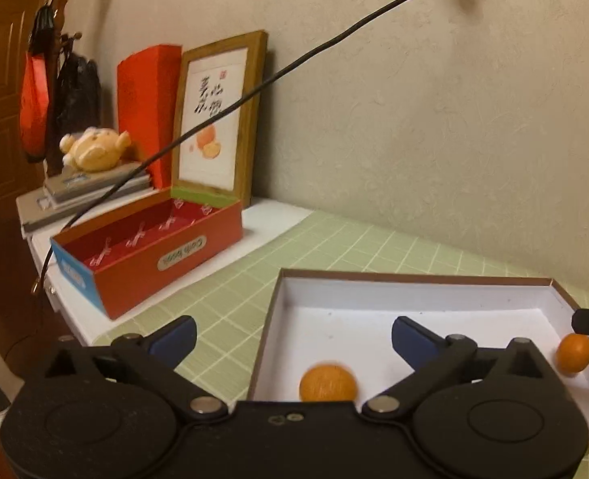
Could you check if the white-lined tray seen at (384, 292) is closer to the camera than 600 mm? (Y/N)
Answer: Y.
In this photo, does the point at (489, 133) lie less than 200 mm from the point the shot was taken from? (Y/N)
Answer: N.
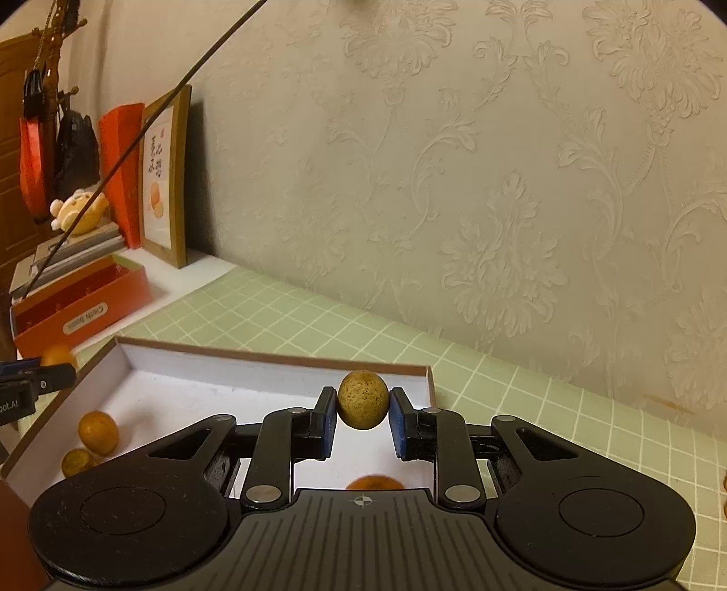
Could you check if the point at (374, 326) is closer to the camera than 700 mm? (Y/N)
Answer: Y.
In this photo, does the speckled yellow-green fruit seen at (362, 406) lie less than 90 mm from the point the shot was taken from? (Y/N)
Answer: N.
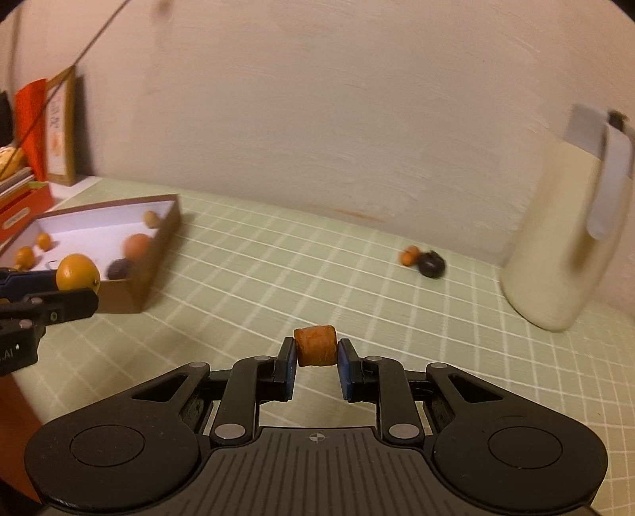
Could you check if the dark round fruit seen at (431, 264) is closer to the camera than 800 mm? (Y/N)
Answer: Y.
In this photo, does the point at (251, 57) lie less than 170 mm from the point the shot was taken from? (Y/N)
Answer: N.
